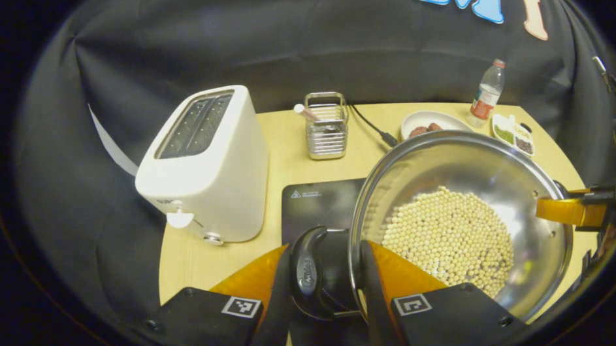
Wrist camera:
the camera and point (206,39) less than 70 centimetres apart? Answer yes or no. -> Yes.
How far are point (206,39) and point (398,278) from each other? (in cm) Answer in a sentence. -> It's about 48.7 centimetres.
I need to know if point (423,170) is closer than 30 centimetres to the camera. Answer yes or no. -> Yes.
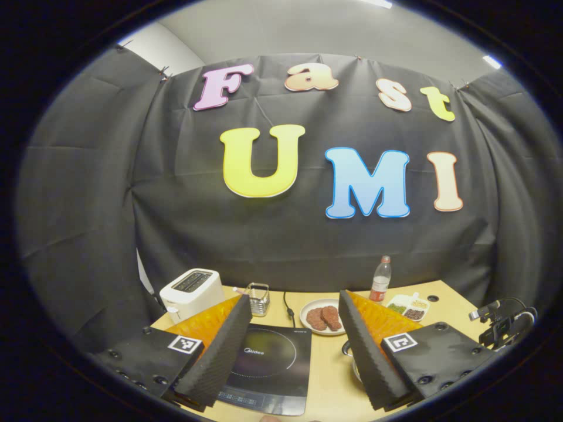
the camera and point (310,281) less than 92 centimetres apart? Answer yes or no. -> Yes.
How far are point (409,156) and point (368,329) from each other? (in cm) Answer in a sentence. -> It's about 75.4 centimetres.
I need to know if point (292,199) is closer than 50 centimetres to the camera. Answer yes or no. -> No.
